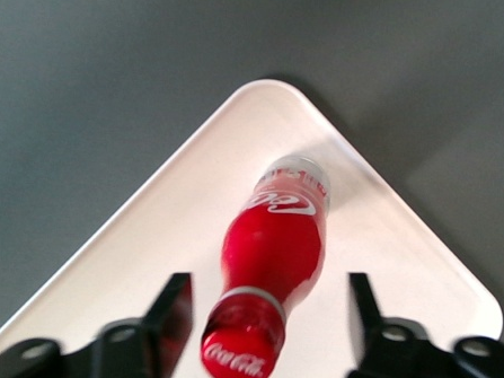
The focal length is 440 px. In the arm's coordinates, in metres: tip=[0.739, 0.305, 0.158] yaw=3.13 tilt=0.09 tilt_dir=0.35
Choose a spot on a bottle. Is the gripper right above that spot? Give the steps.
Bottle: at (272, 251)
Going straight down, the gripper lands at: (264, 293)
Error right in the picture ≈ 0.000 m
Error up in the picture ≈ 0.006 m
Picture right, in the arm's axes = (cos(yaw), sin(yaw)) = (cos(3.13), sin(3.13)) = (-1.000, 0.012)
Picture up, in the arm's axes = (-sin(yaw), cos(yaw)) = (-0.012, -1.000)
Move = error right × picture right + error up × picture up = 0.000 × (-1.000, 0.012) + 0.006 × (-0.012, -1.000) = (0.000, -0.006) m
Target = tip + move = (0.739, 0.305) + (0.000, -0.006) = (0.739, 0.299) m
Length of the move = √(0.000² + (-0.006)²) = 0.006 m
Lined up (within 0.02 m)? 0.006 < 0.02, so yes
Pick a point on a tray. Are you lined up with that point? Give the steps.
Tray: at (169, 227)
Going straight down, the gripper lands at: (264, 293)
Error right in the picture ≈ -0.101 m
Error up in the picture ≈ -0.038 m, ignoring height (the point only appears above the landing spot because of the viewpoint)
Picture right, in the arm's axes = (cos(yaw), sin(yaw)) = (cos(3.13), sin(3.13)) = (-1.000, 0.012)
Picture up, in the arm's axes = (-sin(yaw), cos(yaw)) = (-0.012, -1.000)
Move = error right × picture right + error up × picture up = -0.101 × (-1.000, 0.012) + (-0.038) × (-0.012, -1.000) = (0.101, 0.037) m
Target = tip + move = (0.739, 0.305) + (0.101, 0.037) = (0.840, 0.342) m
Length of the move = √(0.101² + 0.037²) = 0.108 m
Lined up (within 0.02 m)? 0.108 ≥ 0.02, so no
